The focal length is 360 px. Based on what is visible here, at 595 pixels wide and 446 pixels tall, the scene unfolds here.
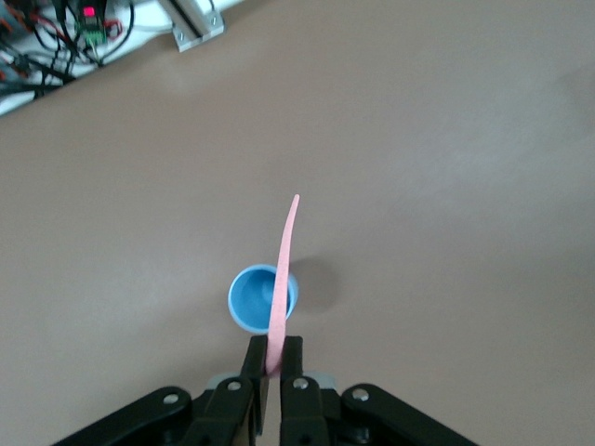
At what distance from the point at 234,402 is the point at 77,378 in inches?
23.97

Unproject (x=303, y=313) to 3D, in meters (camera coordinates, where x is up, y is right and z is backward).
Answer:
(-0.130, 0.006, -0.526)

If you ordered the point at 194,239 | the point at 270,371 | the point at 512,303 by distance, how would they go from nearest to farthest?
the point at 270,371 → the point at 512,303 → the point at 194,239

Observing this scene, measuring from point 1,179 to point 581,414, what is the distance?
0.953 m

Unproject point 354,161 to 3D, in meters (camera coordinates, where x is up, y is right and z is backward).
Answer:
(0.093, 0.081, -0.528)

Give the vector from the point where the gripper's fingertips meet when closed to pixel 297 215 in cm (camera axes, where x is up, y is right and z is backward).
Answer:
(7.4, 0.7, -37.2)

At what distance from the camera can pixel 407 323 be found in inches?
19.79

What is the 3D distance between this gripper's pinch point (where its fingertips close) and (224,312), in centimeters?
40.0

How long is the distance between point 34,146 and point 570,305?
0.860 metres

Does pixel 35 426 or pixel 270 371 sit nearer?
pixel 270 371

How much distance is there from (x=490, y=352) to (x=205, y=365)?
40.7cm

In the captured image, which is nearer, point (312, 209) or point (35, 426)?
point (312, 209)

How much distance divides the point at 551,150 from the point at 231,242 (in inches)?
18.57

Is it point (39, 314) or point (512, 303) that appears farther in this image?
point (39, 314)

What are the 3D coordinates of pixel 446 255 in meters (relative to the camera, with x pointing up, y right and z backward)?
(-0.043, 0.205, -0.500)

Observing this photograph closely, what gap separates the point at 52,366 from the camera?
0.582 metres

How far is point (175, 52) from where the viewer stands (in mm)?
582

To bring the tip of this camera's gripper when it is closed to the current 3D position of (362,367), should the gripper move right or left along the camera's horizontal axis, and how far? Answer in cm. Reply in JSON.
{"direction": "right", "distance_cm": 9.9}

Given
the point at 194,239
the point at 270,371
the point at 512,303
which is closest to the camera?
the point at 270,371

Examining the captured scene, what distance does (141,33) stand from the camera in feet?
1.906

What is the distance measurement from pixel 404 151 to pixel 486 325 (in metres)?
0.266

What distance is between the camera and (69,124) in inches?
23.78

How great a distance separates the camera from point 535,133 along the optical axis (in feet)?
1.613

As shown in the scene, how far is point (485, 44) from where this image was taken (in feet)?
1.668

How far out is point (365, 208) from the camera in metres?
0.521

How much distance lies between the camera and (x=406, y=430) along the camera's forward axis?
9.2 centimetres

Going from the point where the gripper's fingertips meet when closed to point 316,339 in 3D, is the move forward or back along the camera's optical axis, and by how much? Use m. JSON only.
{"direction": "forward", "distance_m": 0.357}
